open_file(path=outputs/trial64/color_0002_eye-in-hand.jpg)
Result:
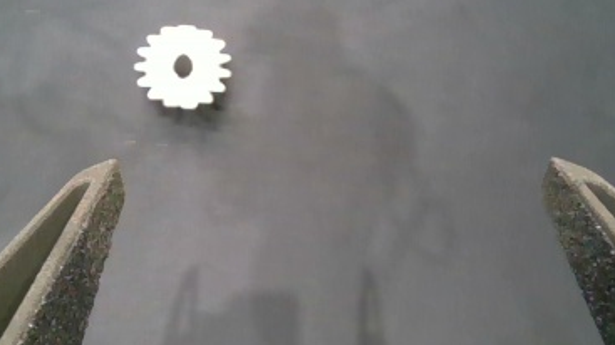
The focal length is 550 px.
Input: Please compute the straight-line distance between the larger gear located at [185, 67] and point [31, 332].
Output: ~26.5 centimeters
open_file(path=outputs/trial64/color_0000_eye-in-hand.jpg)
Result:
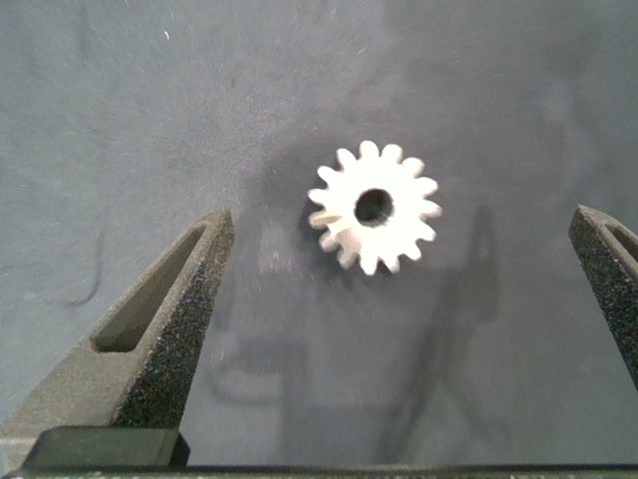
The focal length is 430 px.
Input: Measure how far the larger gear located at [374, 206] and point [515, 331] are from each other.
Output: ~9.9 centimeters
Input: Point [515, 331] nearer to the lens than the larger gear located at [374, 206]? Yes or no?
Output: no
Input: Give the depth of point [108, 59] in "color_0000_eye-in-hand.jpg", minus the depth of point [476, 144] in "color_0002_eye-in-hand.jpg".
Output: -17.2 centimeters
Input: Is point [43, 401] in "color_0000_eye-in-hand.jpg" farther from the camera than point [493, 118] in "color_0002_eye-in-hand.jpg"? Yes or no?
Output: no
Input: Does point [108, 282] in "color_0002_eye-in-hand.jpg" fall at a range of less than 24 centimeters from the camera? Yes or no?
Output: no
